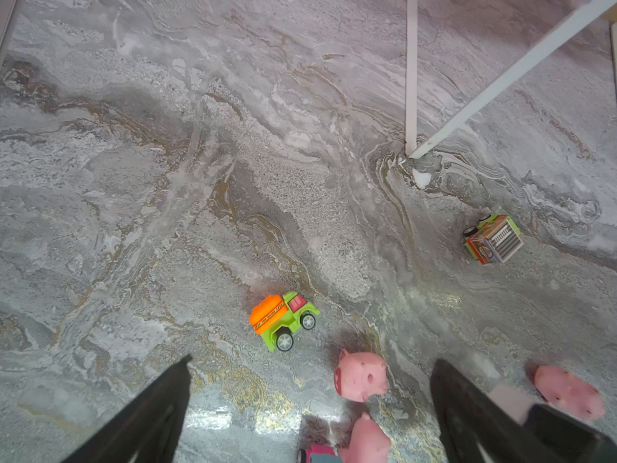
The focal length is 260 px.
The pig at column 571, row 393, left or right of the fingertips, and how much, in cm? A rough figure will do. Write numbers in words.
twenty-three centimetres right

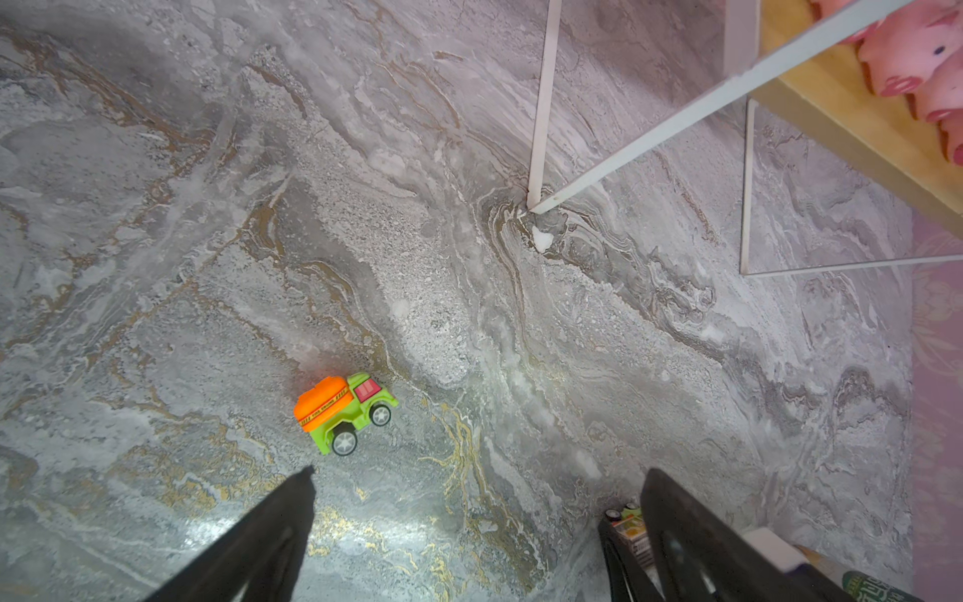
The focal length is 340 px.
The white leg at column 713, row 101, left or right of the fingertips, and how much, in cm? A rough figure will do. Write numbers in words.
ten centimetres right

